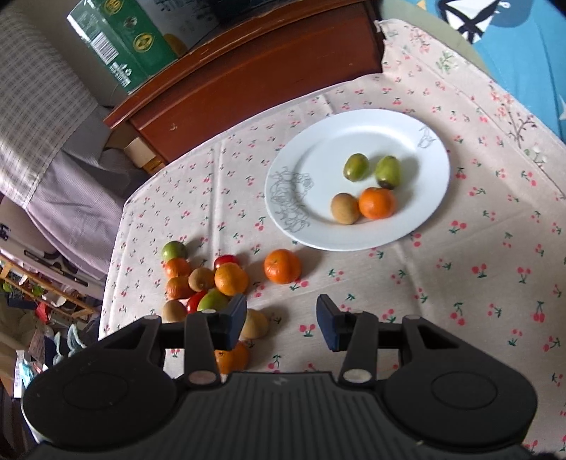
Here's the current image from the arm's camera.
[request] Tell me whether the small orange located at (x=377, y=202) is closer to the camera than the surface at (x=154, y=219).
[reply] yes
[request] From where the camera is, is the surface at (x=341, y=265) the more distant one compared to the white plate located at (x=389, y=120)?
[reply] no
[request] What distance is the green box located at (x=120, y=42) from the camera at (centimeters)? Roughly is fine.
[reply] 25 cm
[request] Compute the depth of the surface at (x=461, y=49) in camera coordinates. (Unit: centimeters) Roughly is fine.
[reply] 16 cm
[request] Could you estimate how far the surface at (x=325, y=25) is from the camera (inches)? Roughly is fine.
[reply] 11 in
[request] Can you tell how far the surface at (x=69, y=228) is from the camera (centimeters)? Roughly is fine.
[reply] 55 cm
